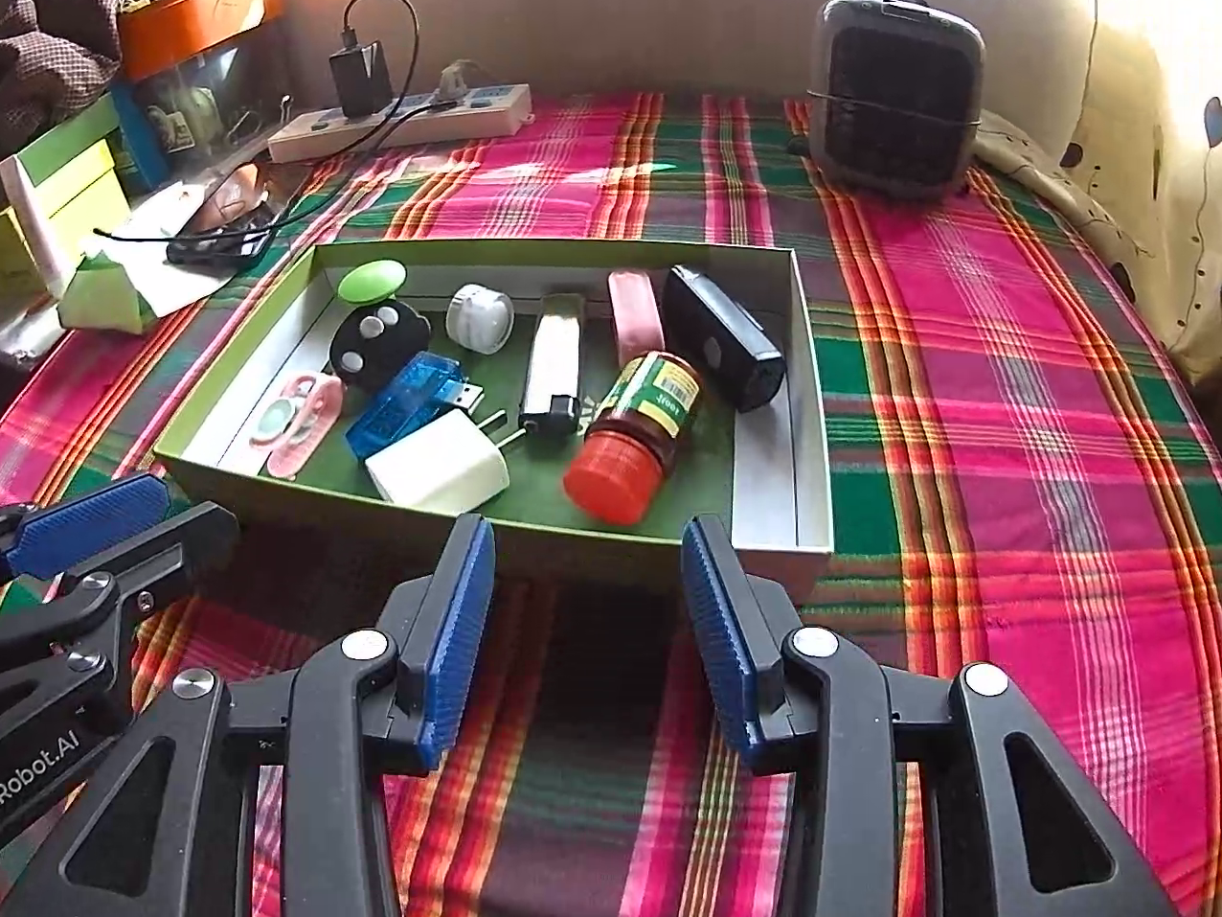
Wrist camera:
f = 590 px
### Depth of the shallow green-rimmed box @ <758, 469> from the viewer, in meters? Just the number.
0.205

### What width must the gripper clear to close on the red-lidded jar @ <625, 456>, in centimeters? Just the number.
2.9

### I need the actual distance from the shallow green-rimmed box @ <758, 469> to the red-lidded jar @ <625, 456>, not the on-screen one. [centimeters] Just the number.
5.7

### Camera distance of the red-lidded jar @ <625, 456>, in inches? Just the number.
7.1

